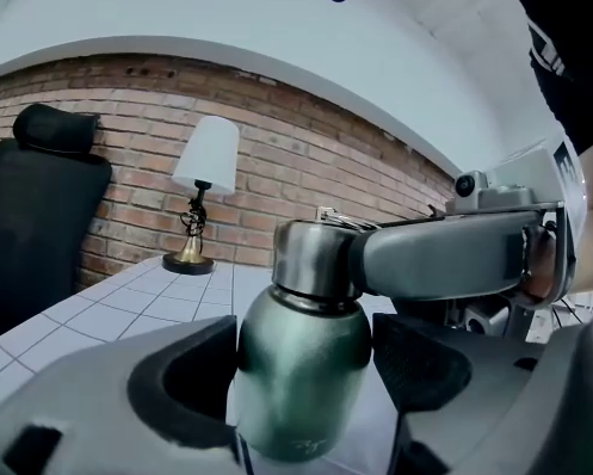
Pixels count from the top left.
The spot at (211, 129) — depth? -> The camera is 14.5 in from the spot at (211, 129).
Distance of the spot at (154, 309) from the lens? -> It's 8.0 in away.
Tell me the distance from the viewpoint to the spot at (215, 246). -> Roughly 21.8 in from the viewpoint.
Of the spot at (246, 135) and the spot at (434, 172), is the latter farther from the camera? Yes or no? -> Yes
